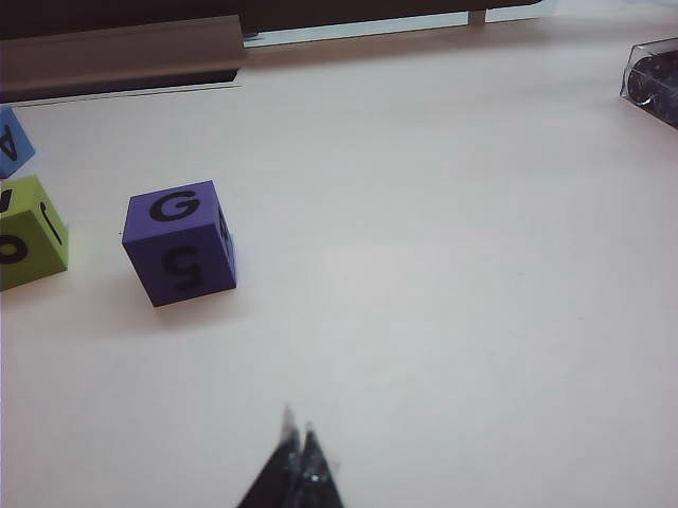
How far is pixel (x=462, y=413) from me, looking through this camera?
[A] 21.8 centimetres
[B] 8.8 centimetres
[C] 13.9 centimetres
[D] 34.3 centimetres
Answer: [A] 21.8 centimetres
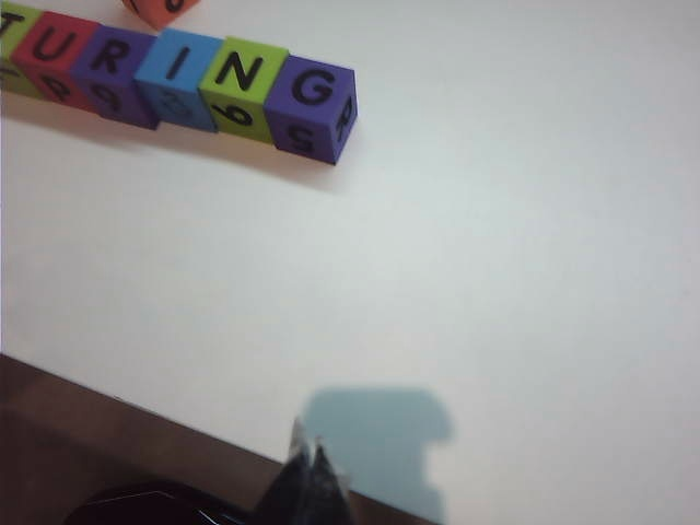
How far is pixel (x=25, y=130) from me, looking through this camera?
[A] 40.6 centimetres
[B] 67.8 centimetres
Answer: [A] 40.6 centimetres
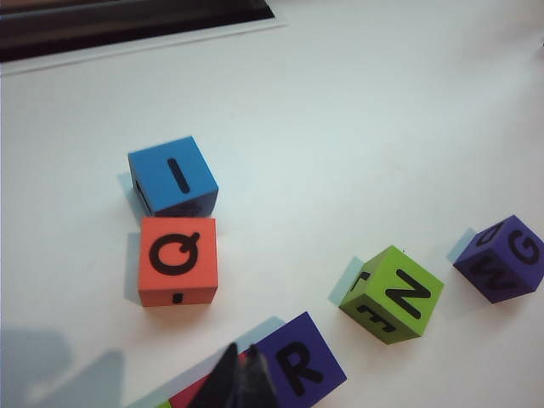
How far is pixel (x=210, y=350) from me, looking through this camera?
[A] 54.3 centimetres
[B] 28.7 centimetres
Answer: [B] 28.7 centimetres
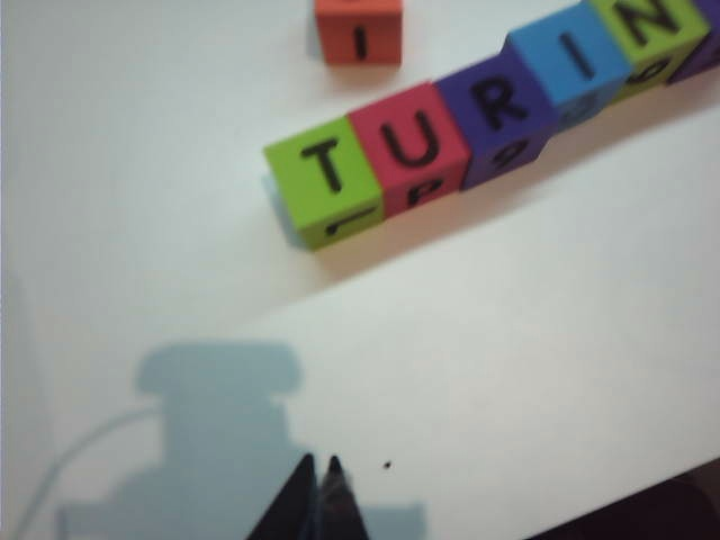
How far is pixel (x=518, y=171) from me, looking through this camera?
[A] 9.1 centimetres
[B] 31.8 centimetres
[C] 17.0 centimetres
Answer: [B] 31.8 centimetres
